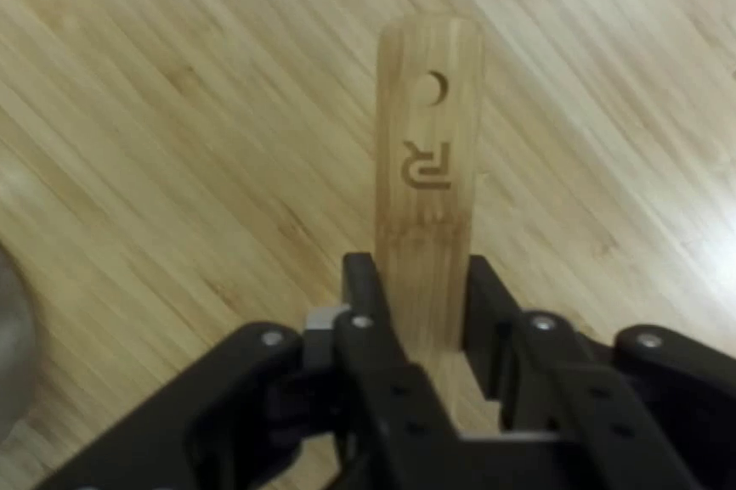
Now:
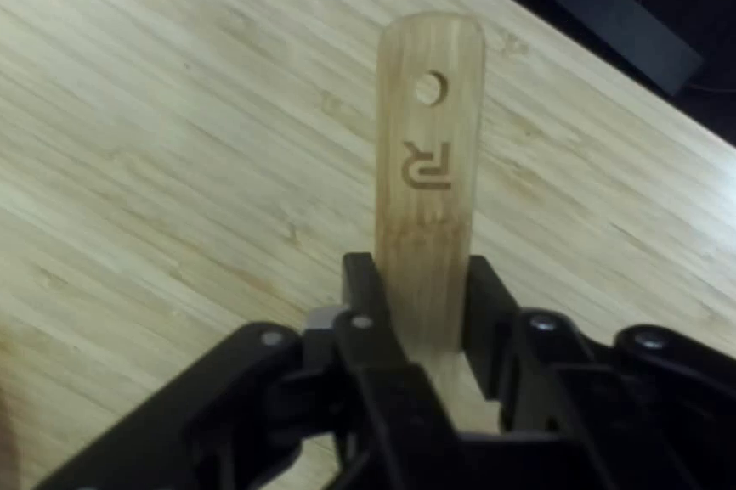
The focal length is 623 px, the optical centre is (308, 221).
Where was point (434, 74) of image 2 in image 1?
moved
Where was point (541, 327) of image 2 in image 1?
on the gripper
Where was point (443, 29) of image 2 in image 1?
moved
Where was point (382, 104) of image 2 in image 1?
moved
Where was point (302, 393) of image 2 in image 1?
on the gripper
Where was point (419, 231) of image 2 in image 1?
moved
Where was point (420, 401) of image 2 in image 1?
on the gripper
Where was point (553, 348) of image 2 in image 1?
on the gripper
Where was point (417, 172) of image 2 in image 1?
moved
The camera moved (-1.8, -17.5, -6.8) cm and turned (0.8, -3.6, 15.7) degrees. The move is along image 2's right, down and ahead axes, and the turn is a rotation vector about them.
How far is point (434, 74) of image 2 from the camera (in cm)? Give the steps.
In image 1: it moved, so can't triangulate
Depth by eye ≈ 14.2 cm
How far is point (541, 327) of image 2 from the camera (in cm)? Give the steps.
In image 1: it moves with the camera, so can't triangulate
Depth by eye ≈ 12.5 cm
